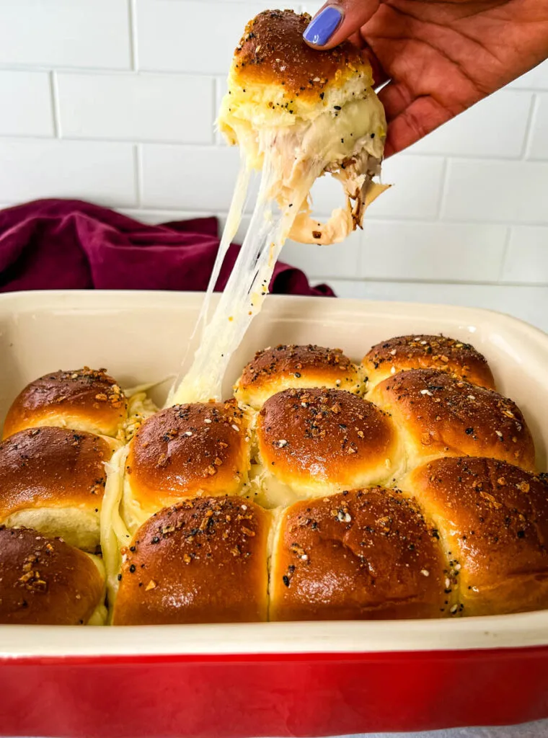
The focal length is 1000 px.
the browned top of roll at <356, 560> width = 0.06 m
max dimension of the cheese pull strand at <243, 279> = 0.13 m
